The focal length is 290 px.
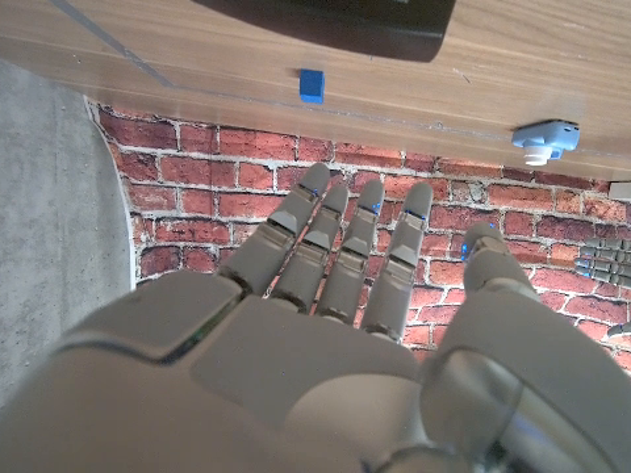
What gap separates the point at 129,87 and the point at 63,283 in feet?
1.185

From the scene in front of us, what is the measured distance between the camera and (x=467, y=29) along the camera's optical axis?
0.217 m

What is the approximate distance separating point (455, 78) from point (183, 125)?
2.155ft

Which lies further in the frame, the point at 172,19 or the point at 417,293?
the point at 417,293

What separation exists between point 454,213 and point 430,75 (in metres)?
0.514

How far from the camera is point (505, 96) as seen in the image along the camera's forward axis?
1.056ft

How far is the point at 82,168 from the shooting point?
642 millimetres

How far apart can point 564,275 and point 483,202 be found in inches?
12.53

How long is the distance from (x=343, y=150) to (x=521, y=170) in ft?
1.603

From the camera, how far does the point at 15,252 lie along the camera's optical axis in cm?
52.7

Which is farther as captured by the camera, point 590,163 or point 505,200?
point 505,200

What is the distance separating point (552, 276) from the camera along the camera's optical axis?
0.747m

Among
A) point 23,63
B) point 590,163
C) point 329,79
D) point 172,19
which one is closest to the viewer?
point 172,19

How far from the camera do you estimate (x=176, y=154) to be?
30.47 inches

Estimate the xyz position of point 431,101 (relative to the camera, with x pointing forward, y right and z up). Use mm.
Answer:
(372, 153, 162)

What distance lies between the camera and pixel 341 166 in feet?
2.534

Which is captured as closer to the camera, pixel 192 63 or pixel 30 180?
pixel 192 63

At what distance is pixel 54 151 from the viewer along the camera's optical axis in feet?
1.903

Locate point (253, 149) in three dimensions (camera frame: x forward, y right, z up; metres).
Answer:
(0.761, -0.147, 0.198)

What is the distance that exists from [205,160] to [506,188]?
0.785 metres

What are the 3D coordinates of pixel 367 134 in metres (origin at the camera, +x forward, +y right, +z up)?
(0.615, 0.113, 0.197)

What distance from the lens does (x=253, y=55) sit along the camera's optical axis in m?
0.328

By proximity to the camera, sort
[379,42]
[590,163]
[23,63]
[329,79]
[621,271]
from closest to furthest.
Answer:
[379,42], [329,79], [621,271], [23,63], [590,163]
